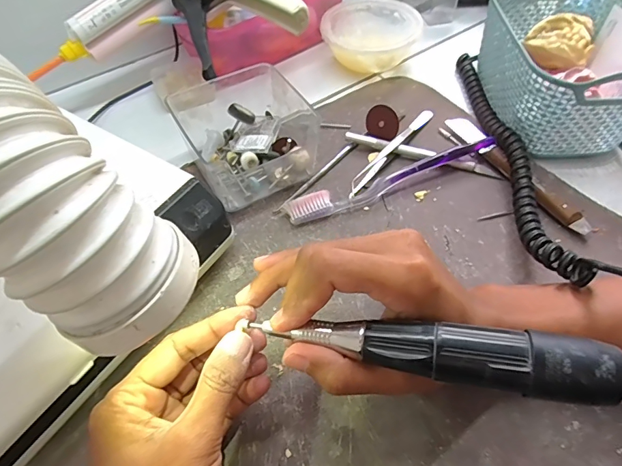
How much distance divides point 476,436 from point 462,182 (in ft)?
0.668

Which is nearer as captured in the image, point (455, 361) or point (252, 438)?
point (455, 361)

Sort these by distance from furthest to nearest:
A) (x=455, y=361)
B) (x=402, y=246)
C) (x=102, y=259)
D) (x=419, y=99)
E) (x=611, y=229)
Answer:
(x=419, y=99) → (x=611, y=229) → (x=402, y=246) → (x=455, y=361) → (x=102, y=259)

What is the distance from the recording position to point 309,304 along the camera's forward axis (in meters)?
0.196

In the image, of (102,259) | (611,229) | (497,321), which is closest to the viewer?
(102,259)

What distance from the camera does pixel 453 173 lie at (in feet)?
1.212

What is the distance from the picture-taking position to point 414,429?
9.73 inches

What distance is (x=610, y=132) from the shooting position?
349mm

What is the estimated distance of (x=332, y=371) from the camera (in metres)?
0.199

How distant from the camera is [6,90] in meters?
0.142

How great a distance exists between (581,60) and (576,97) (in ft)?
0.373

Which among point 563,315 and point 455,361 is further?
point 563,315

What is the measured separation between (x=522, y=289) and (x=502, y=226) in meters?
0.084

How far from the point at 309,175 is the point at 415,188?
0.089 m

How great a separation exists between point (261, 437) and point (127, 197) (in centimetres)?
16.3

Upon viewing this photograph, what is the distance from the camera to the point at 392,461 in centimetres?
23.8

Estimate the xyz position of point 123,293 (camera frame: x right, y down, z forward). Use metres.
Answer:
(-0.071, 0.023, 0.160)

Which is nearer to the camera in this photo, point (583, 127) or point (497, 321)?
point (497, 321)

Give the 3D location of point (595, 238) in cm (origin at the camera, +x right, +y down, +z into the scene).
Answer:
(21.8, 0.4, 32.4)

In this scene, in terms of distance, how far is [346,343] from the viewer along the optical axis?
0.657ft

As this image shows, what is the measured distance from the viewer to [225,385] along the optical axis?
0.663 ft

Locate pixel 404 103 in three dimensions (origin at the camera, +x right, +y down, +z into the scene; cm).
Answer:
(9.3, -12.8, 42.4)

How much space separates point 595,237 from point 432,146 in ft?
0.487
